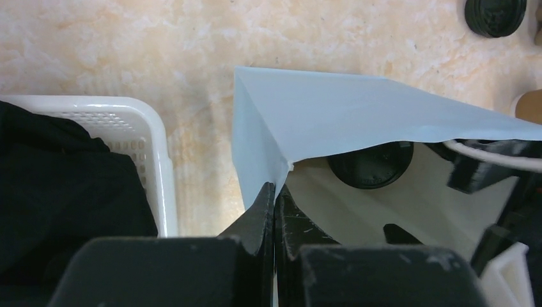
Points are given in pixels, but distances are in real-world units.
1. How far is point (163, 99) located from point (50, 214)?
18.1 cm
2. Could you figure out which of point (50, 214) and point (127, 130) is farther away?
point (127, 130)
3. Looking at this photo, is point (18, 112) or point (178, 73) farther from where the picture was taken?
point (178, 73)
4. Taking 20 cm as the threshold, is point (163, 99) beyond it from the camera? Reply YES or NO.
YES
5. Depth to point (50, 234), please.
26.7 cm
